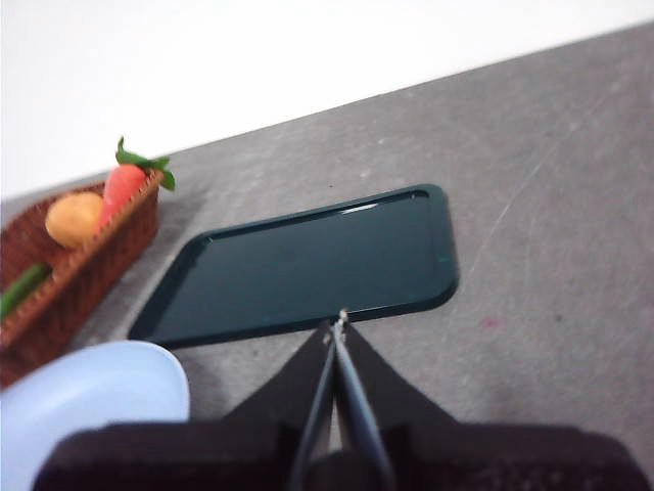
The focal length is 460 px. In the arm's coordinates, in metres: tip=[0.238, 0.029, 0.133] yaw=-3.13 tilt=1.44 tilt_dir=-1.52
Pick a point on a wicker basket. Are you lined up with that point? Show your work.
Wicker basket: pixel (35, 332)
Where the gripper would land if lowered vertically: below the image
Error right in the image ≈ -0.264 m
Error up in the image ≈ 0.187 m
Image right, in the arm's axes = (cos(yaw), sin(yaw)) = (cos(-3.13), sin(-3.13)) = (-1.000, -0.012)
Image up, in the arm's axes = (-sin(yaw), cos(yaw)) = (0.012, -1.000)
Move = error right × image right + error up × image up = -0.264 × (-1.000, -0.012) + 0.187 × (0.012, -1.000) = (0.266, -0.184) m
Goal = tip + move = (0.238, 0.029) + (0.266, -0.184) = (0.504, -0.155) m
Length of the move = √(0.266² + (-0.184)²) = 0.323 m
Lined up (within 0.02 m)? 0.323 ≥ 0.02, so no
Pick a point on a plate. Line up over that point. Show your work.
Plate: pixel (121, 381)
Where the gripper would land if lowered vertically: below the image
Error right in the image ≈ -0.191 m
Error up in the image ≈ 0.148 m
Image right, in the arm's axes = (cos(yaw), sin(yaw)) = (cos(-3.13), sin(-3.13)) = (-1.000, -0.012)
Image up, in the arm's axes = (-sin(yaw), cos(yaw)) = (0.012, -1.000)
Move = error right × image right + error up × image up = -0.191 × (-1.000, -0.012) + 0.148 × (0.012, -1.000) = (0.193, -0.146) m
Goal = tip + move = (0.238, 0.029) + (0.193, -0.146) = (0.431, -0.117) m
Length of the move = √(0.193² + (-0.146)²) = 0.242 m
Lined up before moving (within 0.02 m)? 0.242 ≥ 0.02, so no
